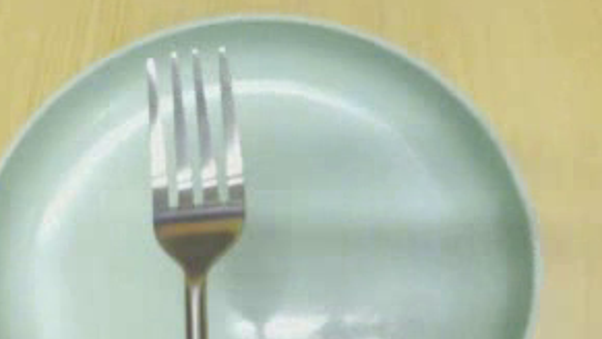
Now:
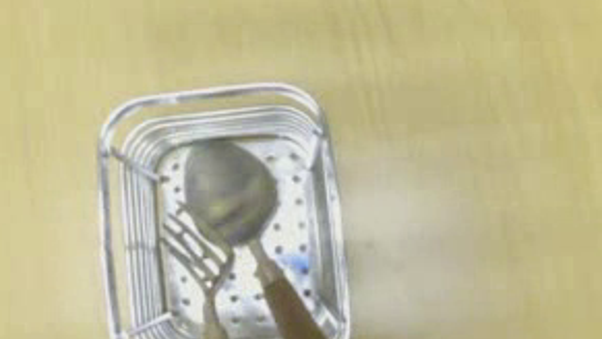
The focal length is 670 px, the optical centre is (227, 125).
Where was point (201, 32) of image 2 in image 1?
out of view
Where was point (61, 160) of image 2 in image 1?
out of view
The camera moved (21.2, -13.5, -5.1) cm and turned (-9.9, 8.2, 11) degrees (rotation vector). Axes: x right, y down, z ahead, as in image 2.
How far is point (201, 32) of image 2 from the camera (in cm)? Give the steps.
Match in image 1: out of view, so can't triangulate
Depth ~ 32.6 cm
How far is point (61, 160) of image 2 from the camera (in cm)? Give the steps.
Match in image 1: out of view, so can't triangulate
Depth ~ 31.6 cm
